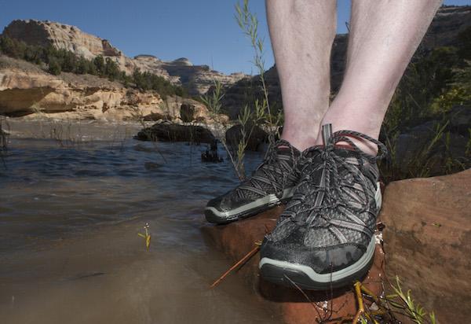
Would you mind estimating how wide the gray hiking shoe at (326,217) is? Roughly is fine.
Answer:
~95 mm
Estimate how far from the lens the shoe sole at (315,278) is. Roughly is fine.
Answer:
~470 mm
